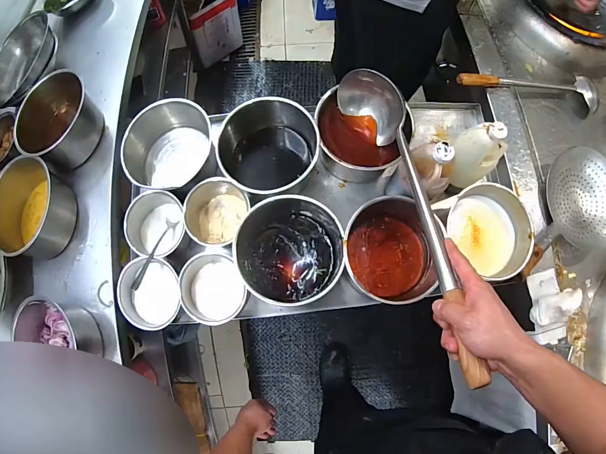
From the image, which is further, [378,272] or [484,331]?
[378,272]

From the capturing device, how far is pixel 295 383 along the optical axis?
4.463ft

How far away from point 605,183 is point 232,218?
90.3 cm

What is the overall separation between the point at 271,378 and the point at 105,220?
995mm

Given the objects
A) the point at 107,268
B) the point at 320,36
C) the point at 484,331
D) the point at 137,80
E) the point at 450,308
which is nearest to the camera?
the point at 484,331

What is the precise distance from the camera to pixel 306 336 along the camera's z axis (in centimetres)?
139.0

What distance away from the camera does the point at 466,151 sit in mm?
546

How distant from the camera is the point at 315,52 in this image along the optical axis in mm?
1642

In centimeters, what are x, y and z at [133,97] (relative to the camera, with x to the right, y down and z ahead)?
(-54.7, -40.0, 100.2)

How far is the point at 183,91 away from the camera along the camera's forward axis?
4.537ft

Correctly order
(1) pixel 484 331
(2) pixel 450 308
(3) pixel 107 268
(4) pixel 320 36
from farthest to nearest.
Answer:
(4) pixel 320 36 → (3) pixel 107 268 → (2) pixel 450 308 → (1) pixel 484 331

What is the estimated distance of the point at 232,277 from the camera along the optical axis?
0.640 m

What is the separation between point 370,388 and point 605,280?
96.1 centimetres

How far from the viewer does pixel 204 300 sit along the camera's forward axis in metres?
0.620

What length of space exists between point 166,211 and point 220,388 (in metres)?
0.968

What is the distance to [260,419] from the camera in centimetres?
61.8

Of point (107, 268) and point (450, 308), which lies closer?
point (450, 308)

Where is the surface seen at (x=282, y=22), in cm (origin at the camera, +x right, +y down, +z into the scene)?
(-15.0, -108.2, 171.2)

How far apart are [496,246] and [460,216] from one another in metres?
0.093

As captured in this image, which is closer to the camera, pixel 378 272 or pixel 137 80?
pixel 378 272

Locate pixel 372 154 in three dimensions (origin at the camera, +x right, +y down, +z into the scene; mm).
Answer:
(124, -132, 636)

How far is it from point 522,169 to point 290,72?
1263 mm

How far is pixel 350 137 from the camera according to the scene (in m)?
0.635
